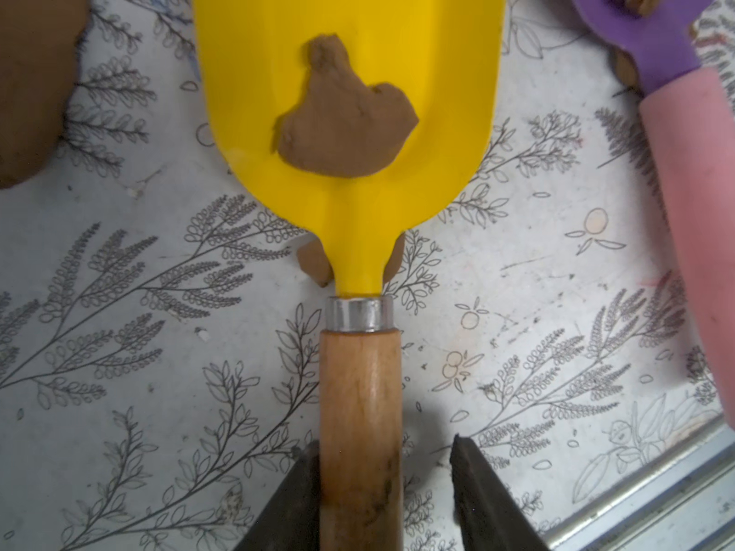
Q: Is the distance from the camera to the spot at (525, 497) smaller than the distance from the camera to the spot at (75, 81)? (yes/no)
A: No
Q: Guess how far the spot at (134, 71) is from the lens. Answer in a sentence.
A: The estimated depth of the spot at (134, 71) from the camera is 8.3 cm.
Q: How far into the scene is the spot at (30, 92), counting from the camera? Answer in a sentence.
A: In this image, the depth of the spot at (30, 92) is roughly 7.8 cm.
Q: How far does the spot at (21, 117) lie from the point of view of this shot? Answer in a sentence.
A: In camera coordinates, the spot at (21, 117) has a depth of 7.8 cm.
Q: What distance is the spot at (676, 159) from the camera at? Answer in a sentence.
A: The range from the camera to the spot at (676, 159) is 8.5 cm.
